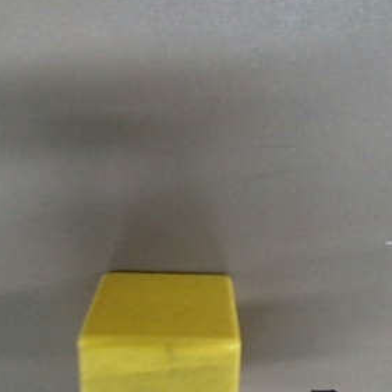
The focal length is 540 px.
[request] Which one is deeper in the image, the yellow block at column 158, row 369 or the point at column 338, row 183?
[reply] It would be the point at column 338, row 183.
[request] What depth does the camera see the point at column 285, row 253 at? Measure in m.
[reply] I'd estimate 0.205 metres.
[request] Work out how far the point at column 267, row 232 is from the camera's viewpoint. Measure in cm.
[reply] 20.2 centimetres, roughly.
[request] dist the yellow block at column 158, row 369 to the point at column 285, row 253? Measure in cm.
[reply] The distance is about 6.8 centimetres.
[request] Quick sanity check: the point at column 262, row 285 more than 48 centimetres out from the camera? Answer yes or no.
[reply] No
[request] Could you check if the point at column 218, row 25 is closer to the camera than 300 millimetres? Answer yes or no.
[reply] Yes
